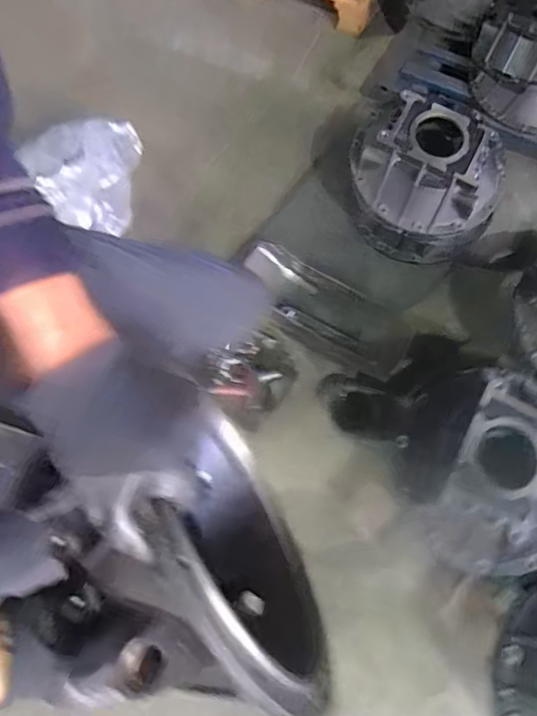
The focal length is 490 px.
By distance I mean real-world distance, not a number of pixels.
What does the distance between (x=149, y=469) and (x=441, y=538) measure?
0.727m

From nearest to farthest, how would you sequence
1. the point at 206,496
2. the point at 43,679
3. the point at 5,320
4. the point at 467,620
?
the point at 5,320 → the point at 43,679 → the point at 206,496 → the point at 467,620

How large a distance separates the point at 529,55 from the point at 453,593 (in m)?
1.357

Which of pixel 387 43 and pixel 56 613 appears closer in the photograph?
pixel 56 613

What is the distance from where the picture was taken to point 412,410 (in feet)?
3.722

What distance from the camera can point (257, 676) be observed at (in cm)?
37.9

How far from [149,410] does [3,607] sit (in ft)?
0.657

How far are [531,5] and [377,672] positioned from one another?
5.693ft

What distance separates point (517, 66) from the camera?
3.859ft

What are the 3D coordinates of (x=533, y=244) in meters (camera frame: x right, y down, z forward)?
(0.788, -0.339, 1.271)

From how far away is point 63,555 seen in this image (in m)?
0.463

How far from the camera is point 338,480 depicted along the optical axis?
1.127 m

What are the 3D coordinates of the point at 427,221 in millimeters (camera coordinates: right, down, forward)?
(412, -350, 1142)

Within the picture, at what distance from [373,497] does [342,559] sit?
145mm

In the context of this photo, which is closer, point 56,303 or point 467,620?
point 56,303

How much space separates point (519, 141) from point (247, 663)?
1.451 meters

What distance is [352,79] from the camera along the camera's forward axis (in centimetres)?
157.7

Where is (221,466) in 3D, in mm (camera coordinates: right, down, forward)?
(-41, 131, 689)

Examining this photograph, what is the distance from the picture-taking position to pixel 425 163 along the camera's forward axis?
3.404ft

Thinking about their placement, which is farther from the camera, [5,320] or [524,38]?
[524,38]

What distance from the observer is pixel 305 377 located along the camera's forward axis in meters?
1.244

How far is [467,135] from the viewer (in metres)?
1.021

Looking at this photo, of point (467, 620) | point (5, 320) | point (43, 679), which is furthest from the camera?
point (467, 620)
